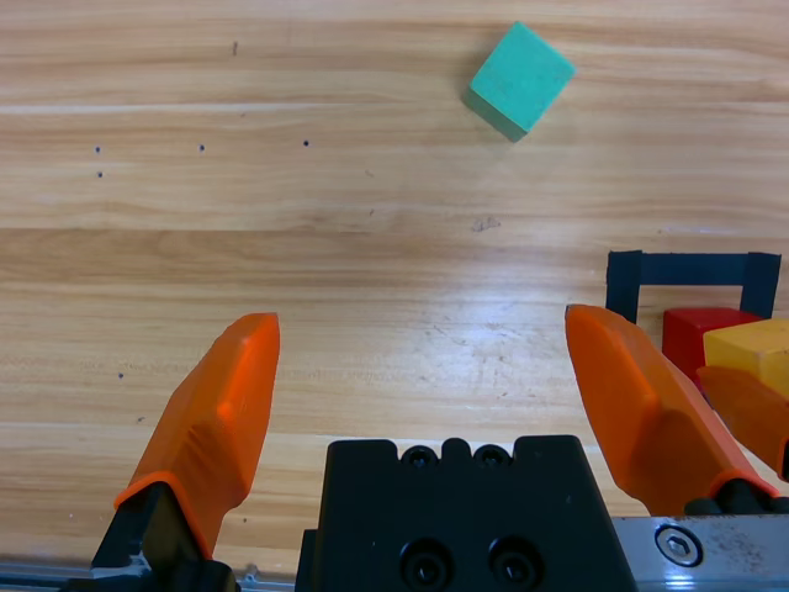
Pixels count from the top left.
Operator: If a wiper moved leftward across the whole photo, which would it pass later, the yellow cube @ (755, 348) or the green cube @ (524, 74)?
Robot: The green cube.
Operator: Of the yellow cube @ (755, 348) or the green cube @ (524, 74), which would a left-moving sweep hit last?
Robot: The green cube.
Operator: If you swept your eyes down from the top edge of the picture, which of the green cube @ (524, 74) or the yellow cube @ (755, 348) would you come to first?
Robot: The green cube.
